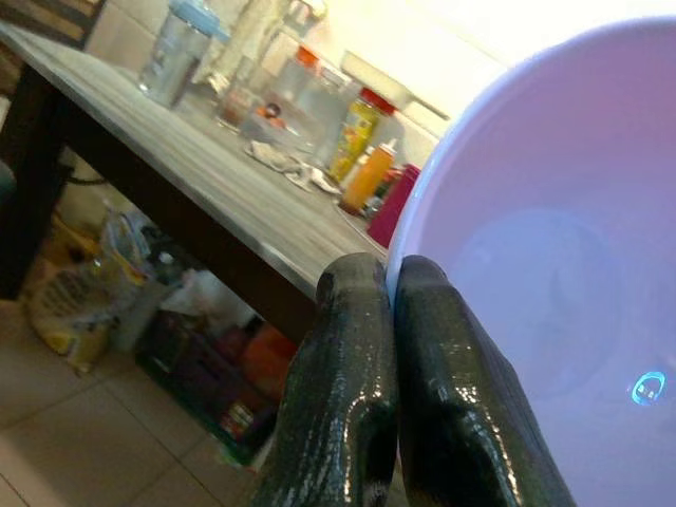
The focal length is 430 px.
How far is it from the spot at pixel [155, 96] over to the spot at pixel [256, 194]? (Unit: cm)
As the crow flies, the spot at pixel [155, 96] to the spot at pixel [256, 194] is 29.8 centimeters.

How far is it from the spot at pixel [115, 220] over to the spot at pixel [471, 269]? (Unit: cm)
As the crow flies, the spot at pixel [115, 220] to the spot at pixel [471, 269] is 105.5 centimeters.

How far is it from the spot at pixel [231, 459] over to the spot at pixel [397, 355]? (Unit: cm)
As the crow flies, the spot at pixel [231, 459] to the spot at pixel [397, 355] is 116.2 centimeters.

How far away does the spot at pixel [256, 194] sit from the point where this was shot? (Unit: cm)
Relative to the camera, the spot at pixel [256, 194] sits at a depth of 63.7 centimeters.

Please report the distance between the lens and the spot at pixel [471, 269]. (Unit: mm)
Along the camera's viewing axis, the spot at pixel [471, 269] is 123 millimeters out.

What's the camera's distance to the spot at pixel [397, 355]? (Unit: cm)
From where the picture was taken, the spot at pixel [397, 355] is about 7.0 centimeters away.

